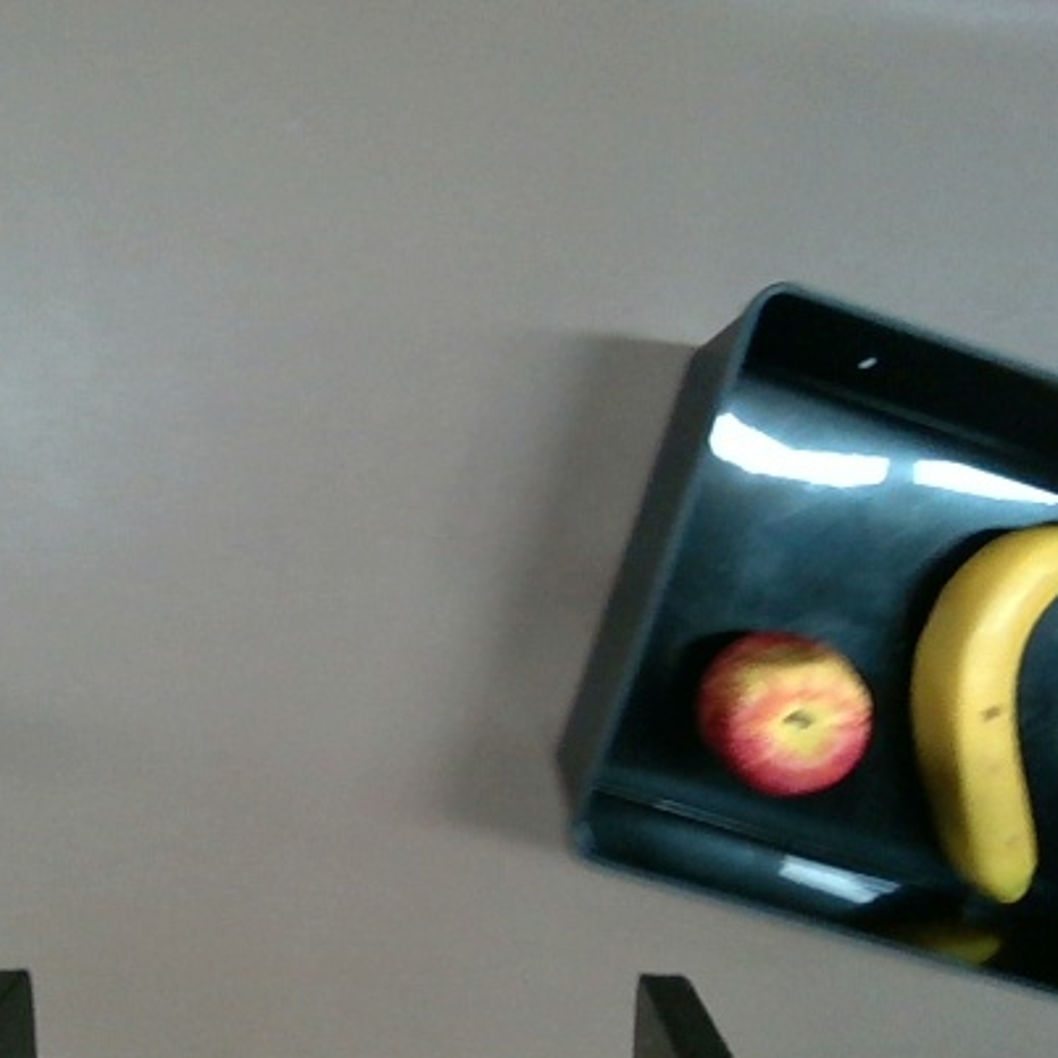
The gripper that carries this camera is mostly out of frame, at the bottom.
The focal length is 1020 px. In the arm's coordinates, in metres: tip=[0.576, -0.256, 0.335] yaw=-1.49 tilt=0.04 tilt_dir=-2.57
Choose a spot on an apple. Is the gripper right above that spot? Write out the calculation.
Apple: at (785, 704)
Spot straight below the gripper: (366, 685)
Error right in the image ≈ 0.182 m
Error up in the image ≈ -0.002 m
Image right, in the arm's axes = (cos(yaw), sin(yaw)) = (cos(-1.49), sin(-1.49)) = (0.081, -0.997)
Image up, in the arm's axes = (-sin(yaw), cos(yaw)) = (0.997, 0.081)
Move = error right * image right + error up * image up = 0.182 * (0.081, -0.997) + (-0.002) * (0.997, 0.081) = (0.013, -0.182) m
New position = tip + move = (0.576, -0.256) + (0.013, -0.182) = (0.589, -0.438) m
Length of the move = sqrt(0.013^2 + (-0.182)^2) = 0.182 m
Lined up (within 0.02 m)? 0.182 >= 0.02, so no
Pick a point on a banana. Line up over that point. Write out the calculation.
Banana: at (964, 672)
Spot straight below the gripper: (366, 685)
Error right in the image ≈ 0.278 m
Error up in the image ≈ 0.006 m
Image right, in the arm's axes = (cos(yaw), sin(yaw)) = (cos(-1.49), sin(-1.49)) = (0.081, -0.997)
Image up, in the arm's axes = (-sin(yaw), cos(yaw)) = (0.997, 0.081)
Move = error right * image right + error up * image up = 0.278 * (0.081, -0.997) + 0.006 * (0.997, 0.081) = (0.029, -0.277) m
New position = tip + move = (0.576, -0.256) + (0.029, -0.277) = (0.605, -0.533) m
Length of the move = sqrt(0.029^2 + (-0.277)^2) = 0.279 m
Lined up before the move (within 0.02 m)? 0.279 >= 0.02, so no
